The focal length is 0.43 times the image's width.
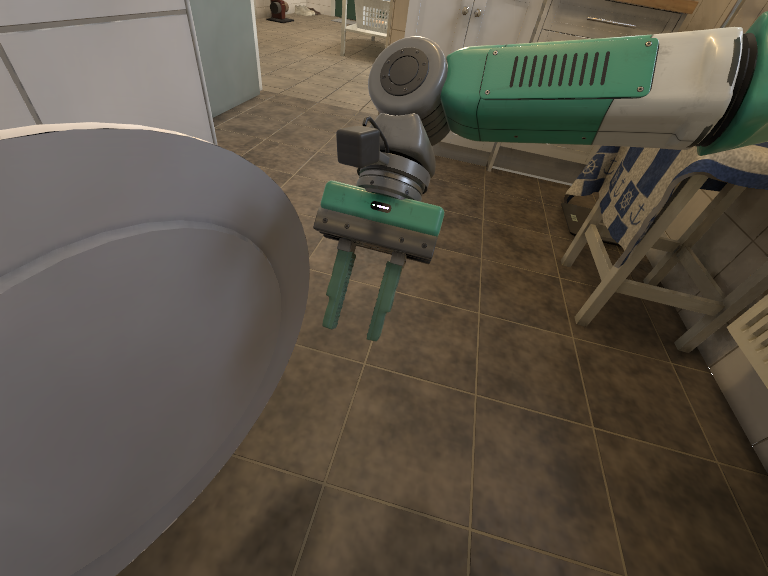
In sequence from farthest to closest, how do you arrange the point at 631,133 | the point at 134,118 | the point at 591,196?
the point at 591,196, the point at 134,118, the point at 631,133

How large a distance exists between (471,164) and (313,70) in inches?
80.43

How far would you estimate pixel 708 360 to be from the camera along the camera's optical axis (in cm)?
111.5

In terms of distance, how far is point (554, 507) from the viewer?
2.456ft

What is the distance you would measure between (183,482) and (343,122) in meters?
2.30

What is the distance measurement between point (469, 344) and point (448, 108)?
0.84m

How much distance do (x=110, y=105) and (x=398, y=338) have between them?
81.2 centimetres

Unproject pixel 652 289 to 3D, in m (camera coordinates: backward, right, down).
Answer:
(-1.033, 0.801, 0.004)

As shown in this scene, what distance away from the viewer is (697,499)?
2.627 ft

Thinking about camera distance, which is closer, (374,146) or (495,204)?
(374,146)

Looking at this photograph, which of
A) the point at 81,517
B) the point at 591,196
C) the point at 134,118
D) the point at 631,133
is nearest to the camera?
the point at 631,133

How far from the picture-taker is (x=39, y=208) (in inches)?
7.37

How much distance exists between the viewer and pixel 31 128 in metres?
0.18

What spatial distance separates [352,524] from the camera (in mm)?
679

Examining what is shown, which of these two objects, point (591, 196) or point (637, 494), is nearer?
point (637, 494)

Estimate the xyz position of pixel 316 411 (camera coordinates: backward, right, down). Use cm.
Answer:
(-83.5, -16.3, 29.8)

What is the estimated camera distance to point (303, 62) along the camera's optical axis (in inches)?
131.46

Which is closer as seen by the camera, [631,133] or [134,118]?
[631,133]

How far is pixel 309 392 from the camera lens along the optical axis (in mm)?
869

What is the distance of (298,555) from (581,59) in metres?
0.82

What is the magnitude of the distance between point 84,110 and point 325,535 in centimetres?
75.2

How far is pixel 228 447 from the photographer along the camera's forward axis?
1.602 feet

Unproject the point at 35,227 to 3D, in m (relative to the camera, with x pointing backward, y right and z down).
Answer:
(-0.189, -0.190, -0.033)
